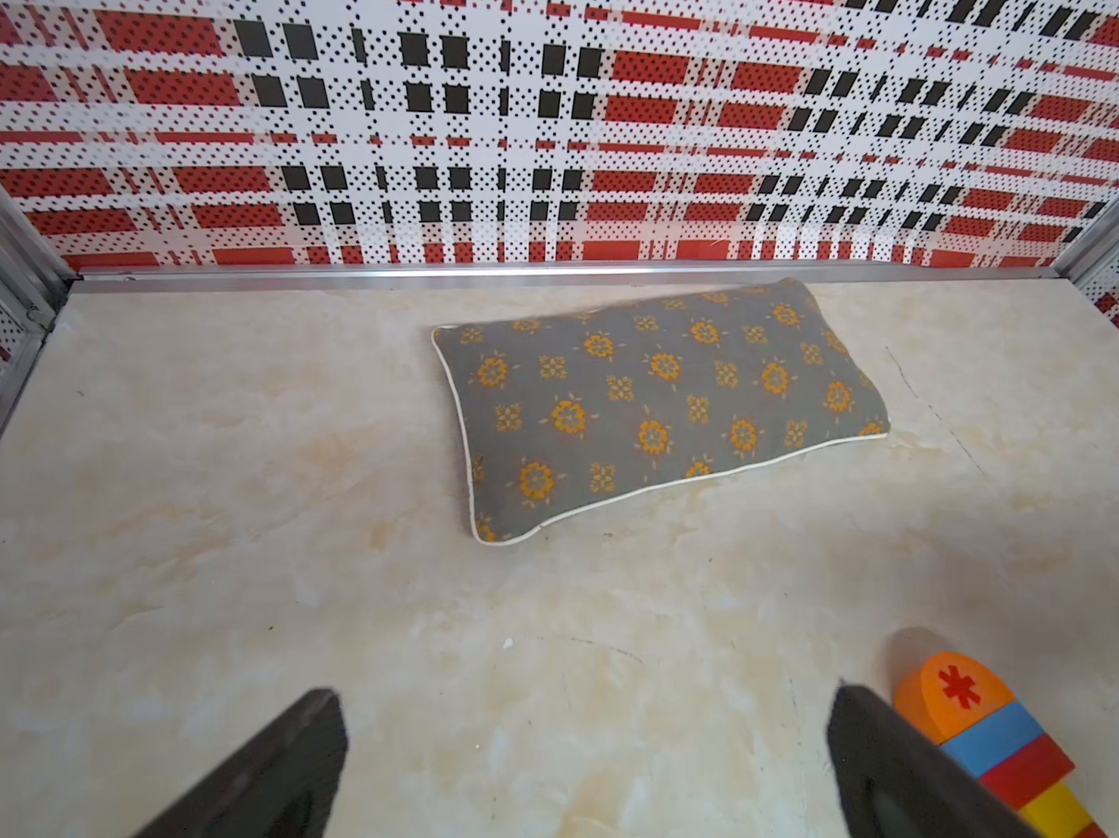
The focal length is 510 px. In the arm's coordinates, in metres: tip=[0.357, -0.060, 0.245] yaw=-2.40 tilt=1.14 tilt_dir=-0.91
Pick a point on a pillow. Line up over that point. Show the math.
Pillow: at (619, 400)
Going straight down, the gripper lands at: (518, 806)
Error right in the picture ≈ 0.053 m
Error up in the picture ≈ 0.222 m
Picture right, in the arm's axes = (cos(yaw), sin(yaw)) = (cos(-2.40), sin(-2.40)) = (-0.737, -0.675)
Picture up, in the arm's axes = (-sin(yaw), cos(yaw)) = (0.675, -0.737)
Move = error right · picture right + error up · picture up = 0.053 · (-0.737, -0.675) + 0.222 · (0.675, -0.737) = (0.111, -0.199) m
Target = tip + move = (0.357, -0.060) + (0.111, -0.199) = (0.468, -0.259) m
Length of the move = √(0.111² + (-0.199)²) = 0.228 m
Already lined up (within 0.02 m)? 0.228 ≥ 0.02, so no
